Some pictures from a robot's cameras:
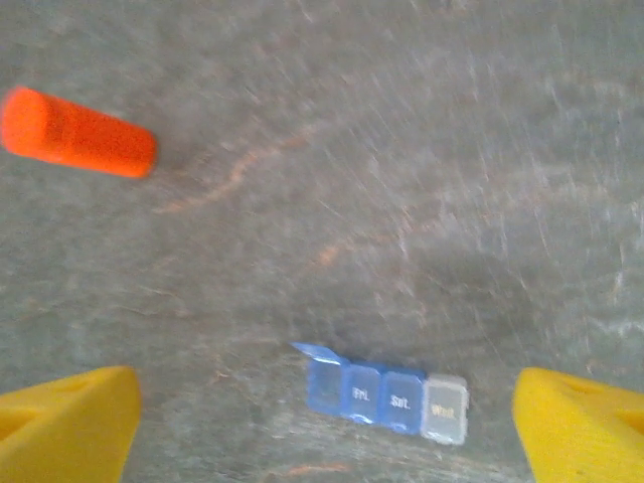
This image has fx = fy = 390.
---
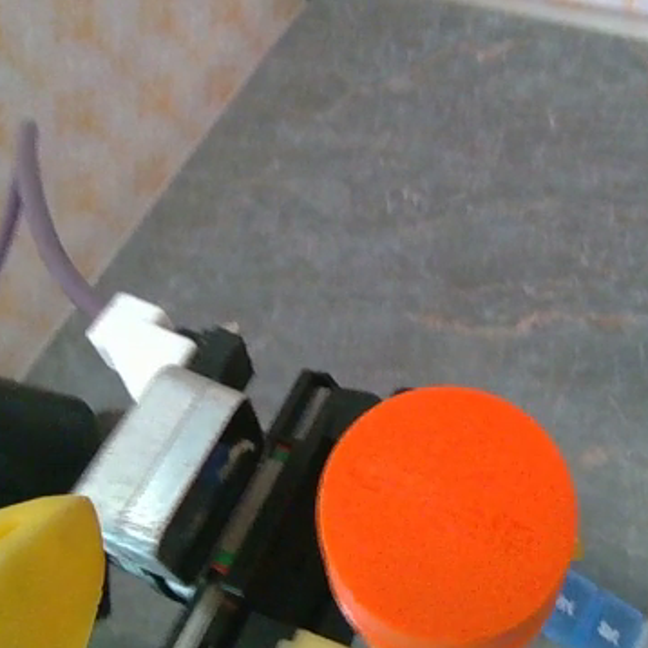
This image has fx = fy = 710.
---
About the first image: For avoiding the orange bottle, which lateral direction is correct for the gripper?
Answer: right
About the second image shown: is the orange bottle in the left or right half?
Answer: right
